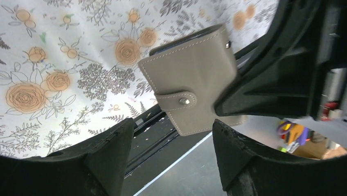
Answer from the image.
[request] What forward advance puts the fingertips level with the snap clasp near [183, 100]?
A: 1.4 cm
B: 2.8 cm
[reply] B
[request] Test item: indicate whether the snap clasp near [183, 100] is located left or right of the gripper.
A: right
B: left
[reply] A
